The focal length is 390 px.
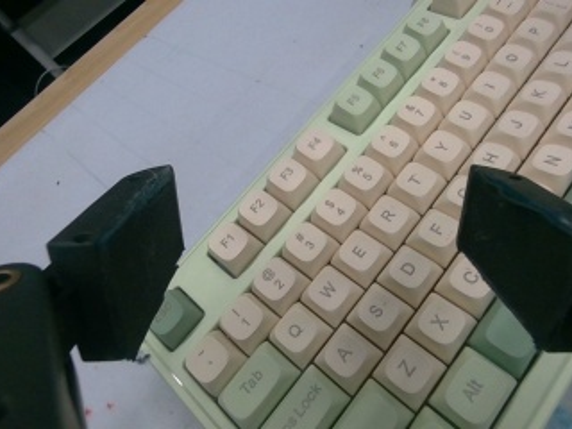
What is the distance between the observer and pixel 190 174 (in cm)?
24.5

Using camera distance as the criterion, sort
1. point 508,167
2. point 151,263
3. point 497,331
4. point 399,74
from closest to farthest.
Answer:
point 151,263 → point 497,331 → point 508,167 → point 399,74

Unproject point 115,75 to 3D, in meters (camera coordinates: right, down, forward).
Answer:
(-0.144, -0.118, 0.334)

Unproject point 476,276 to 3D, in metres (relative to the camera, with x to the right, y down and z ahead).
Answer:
(0.065, 0.021, 0.130)

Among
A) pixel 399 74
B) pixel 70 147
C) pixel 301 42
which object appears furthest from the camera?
pixel 70 147

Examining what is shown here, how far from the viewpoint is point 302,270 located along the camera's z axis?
153mm

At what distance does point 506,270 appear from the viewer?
0.086 m

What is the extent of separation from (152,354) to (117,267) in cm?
9.7

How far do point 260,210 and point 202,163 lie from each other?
96mm

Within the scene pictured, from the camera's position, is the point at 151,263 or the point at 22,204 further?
the point at 22,204

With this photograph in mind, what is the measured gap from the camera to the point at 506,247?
0.086 metres

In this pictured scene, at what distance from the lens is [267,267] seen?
0.500 ft

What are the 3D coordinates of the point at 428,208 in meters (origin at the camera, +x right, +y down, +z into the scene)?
(0.057, -0.002, 0.153)

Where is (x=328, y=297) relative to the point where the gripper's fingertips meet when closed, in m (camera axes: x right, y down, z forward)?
(0.007, 0.035, 0.035)

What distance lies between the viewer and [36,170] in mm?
300

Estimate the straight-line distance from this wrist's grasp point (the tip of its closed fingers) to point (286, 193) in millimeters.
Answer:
59

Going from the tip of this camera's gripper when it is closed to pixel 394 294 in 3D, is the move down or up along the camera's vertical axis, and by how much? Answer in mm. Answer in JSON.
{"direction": "down", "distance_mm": 33}

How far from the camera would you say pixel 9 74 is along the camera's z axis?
4.467 ft

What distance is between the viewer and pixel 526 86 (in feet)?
0.527

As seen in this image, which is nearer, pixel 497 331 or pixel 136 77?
pixel 497 331

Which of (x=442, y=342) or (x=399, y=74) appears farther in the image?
(x=399, y=74)

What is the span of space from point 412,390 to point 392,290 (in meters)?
0.034

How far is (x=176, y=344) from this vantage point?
155 millimetres

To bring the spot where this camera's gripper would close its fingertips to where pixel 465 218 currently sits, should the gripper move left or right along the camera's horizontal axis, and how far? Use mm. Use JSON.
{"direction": "right", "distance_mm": 38}

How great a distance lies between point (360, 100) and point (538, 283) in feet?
0.396

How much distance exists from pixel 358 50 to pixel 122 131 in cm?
17.8

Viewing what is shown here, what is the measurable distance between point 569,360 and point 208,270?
13.4 cm
